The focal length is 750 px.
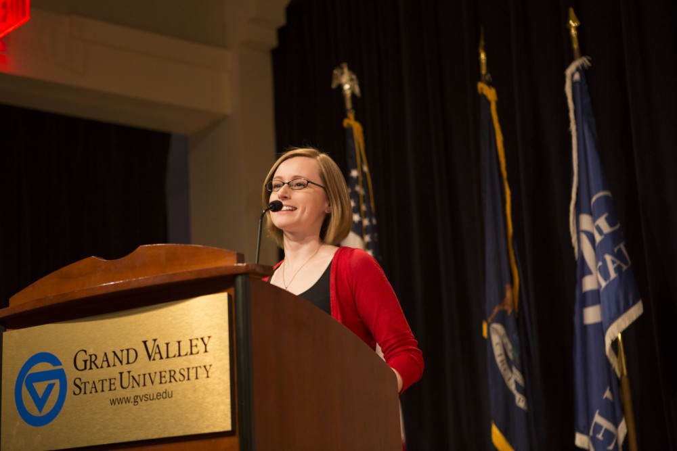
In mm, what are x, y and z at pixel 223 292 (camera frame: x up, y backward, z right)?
(-102, -1149, -176)

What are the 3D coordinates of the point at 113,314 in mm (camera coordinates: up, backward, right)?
(-147, -1237, -370)

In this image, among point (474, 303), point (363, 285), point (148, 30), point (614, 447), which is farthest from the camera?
point (148, 30)

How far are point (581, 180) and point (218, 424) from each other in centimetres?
289

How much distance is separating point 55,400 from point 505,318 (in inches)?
118

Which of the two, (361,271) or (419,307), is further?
(419,307)

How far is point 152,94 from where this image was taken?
5355mm

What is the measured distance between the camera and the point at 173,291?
1199 mm

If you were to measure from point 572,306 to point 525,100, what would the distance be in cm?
116

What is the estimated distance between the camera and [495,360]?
3.86 m

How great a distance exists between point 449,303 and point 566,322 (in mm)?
778

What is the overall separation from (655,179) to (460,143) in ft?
4.40

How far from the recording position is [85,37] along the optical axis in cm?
505

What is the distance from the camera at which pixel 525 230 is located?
13.2 ft

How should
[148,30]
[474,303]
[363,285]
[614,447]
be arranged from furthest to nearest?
[148,30] → [474,303] → [614,447] → [363,285]

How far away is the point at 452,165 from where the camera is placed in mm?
4645

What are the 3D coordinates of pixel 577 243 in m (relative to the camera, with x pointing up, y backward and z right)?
(-0.09, -3.66, 1.16)

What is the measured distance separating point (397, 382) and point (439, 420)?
9.89 ft

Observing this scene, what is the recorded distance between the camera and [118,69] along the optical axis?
522 cm

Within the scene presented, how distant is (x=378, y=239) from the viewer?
4.99m

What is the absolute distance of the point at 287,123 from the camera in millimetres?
5848

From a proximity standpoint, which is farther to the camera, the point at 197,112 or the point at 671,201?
the point at 197,112

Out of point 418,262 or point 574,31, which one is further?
point 418,262
